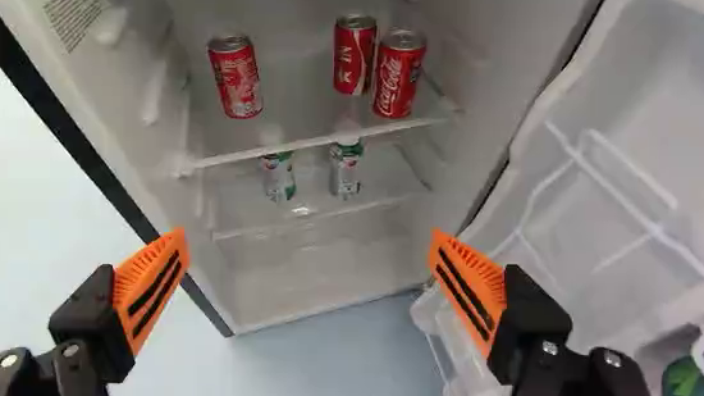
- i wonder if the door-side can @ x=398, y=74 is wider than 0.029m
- Yes
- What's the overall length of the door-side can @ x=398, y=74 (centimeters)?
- Looks like 10.9cm.
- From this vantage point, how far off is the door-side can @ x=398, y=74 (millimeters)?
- The depth is 379mm.
